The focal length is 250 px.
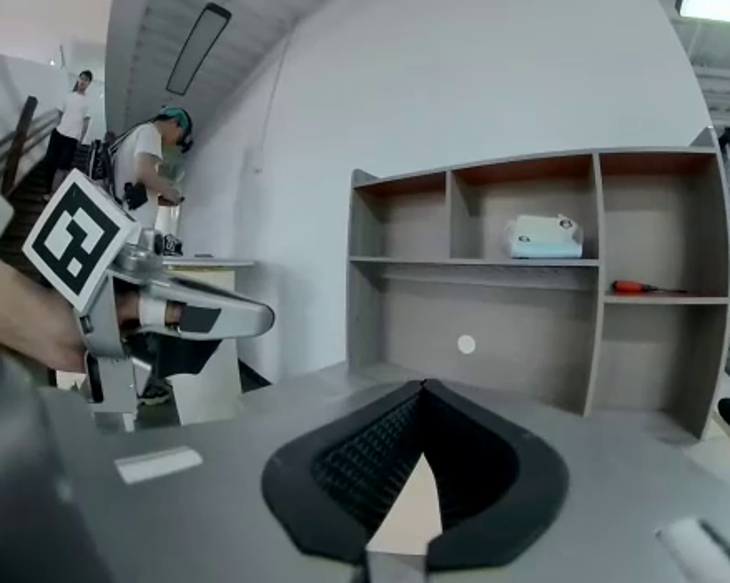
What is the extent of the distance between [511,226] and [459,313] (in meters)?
0.28

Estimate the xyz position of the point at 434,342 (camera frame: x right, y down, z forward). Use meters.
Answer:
(0.193, 0.150, 0.692)

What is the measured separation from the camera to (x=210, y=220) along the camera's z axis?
2.12m

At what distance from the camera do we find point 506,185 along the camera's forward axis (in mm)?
514

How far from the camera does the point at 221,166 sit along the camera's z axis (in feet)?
6.52

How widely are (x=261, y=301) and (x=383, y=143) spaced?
1039mm

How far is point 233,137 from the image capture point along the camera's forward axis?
1.84m

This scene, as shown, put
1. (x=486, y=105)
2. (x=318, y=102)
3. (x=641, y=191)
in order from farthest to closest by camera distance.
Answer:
(x=318, y=102) → (x=486, y=105) → (x=641, y=191)

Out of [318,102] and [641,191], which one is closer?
[641,191]

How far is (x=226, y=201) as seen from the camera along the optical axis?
1.82 meters

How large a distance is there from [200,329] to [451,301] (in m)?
0.58

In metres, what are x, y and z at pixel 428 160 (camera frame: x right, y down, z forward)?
(0.174, -0.387, 0.661)

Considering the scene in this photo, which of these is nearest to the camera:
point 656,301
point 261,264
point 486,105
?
point 656,301

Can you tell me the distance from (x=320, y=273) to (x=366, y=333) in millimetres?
362

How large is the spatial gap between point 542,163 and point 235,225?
1.81 metres

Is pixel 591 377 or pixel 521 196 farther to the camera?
pixel 521 196

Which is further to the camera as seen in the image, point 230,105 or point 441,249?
point 230,105

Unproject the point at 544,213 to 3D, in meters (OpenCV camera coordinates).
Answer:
(0.405, -0.175, 0.459)

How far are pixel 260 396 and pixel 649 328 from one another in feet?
2.99

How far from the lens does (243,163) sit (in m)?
1.62

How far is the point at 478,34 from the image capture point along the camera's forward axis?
49.2 cm

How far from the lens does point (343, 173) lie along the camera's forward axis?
91.1 cm

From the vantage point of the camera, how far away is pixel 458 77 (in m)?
0.56
